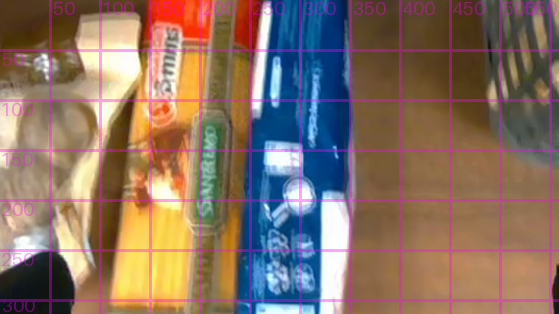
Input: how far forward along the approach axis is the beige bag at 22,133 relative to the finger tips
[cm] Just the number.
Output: 20.3
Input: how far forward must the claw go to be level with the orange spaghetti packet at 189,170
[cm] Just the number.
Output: 19.1
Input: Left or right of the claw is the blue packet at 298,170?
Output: left
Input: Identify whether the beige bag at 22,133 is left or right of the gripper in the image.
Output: left
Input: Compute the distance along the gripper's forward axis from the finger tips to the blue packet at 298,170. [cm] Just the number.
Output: 16.0
